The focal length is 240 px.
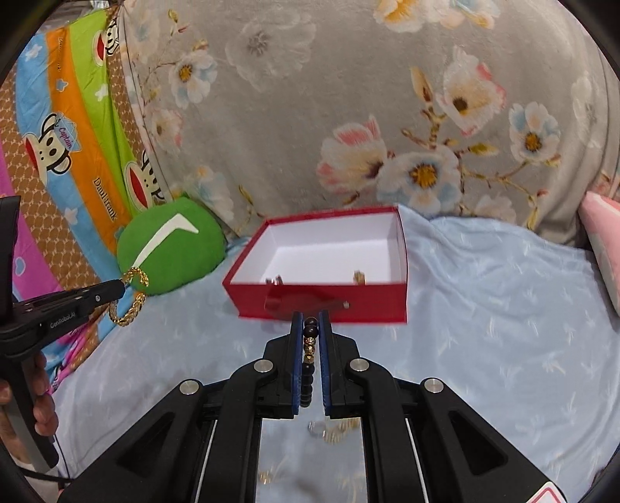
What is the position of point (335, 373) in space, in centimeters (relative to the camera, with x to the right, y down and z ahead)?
(0.8, 3.7, 7.2)

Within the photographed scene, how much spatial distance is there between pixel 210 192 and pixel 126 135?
14.78 inches

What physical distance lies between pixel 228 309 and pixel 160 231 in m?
0.355

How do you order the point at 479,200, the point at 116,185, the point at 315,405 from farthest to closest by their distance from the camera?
the point at 116,185 > the point at 479,200 > the point at 315,405

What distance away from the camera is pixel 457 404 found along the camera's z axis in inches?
1.96

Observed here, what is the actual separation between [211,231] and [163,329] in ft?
1.108

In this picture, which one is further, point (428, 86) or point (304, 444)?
point (428, 86)

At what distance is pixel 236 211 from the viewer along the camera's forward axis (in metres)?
0.694

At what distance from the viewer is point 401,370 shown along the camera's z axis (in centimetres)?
29.4

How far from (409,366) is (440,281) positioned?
190 mm

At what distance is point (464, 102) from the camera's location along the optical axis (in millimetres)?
343

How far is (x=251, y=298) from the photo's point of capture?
42.4 cm

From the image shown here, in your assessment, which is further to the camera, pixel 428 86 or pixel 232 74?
pixel 232 74

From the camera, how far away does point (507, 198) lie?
1.451 feet

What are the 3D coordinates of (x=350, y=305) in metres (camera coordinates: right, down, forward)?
(0.061, 0.073, 0.374)

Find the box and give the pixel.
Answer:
[322,306]

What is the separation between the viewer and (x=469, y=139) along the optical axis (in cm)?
39.5

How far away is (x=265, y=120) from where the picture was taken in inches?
19.34

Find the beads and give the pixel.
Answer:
(310, 348)
